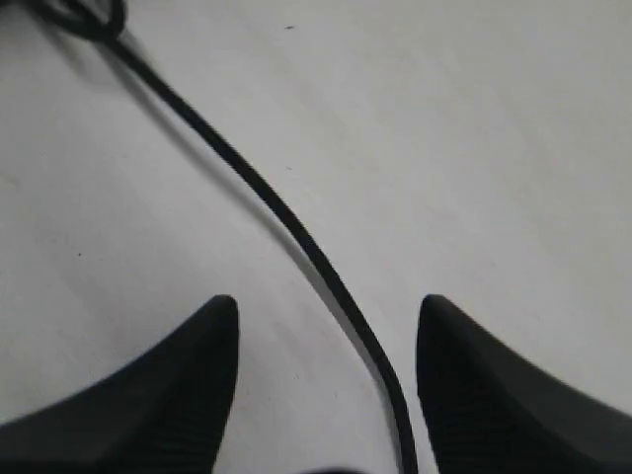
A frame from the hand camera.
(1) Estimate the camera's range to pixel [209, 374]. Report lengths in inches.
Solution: 3.7
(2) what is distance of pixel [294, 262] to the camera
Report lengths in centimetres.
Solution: 24.3
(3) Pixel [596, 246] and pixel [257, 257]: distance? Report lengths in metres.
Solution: 0.189
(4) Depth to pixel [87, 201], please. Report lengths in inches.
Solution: 9.1
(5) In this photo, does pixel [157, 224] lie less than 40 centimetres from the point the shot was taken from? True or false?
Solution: true
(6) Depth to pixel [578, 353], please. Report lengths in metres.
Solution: 0.259
